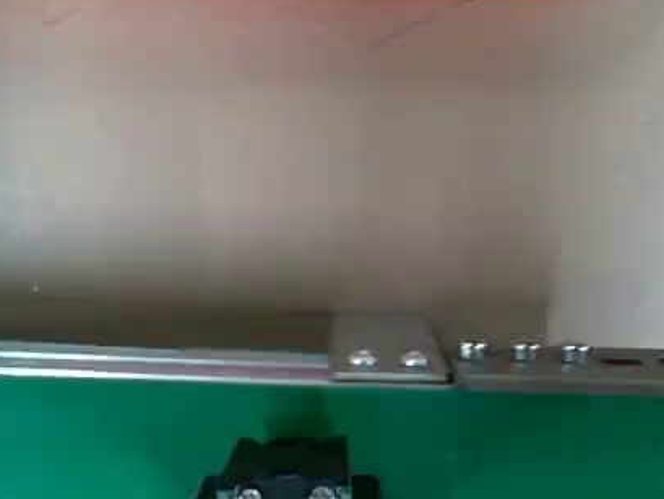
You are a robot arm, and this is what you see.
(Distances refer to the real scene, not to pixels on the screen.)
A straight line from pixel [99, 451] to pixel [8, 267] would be 9.8 cm long.
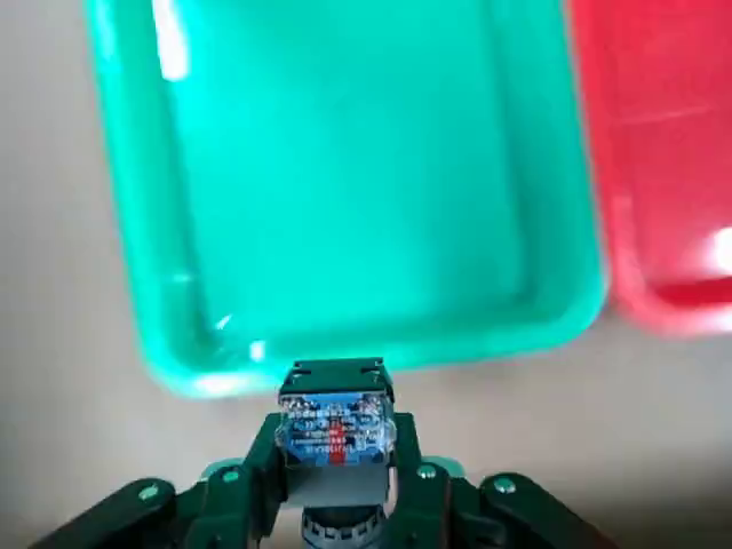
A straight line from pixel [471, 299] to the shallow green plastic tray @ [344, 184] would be 10.4 cm long.
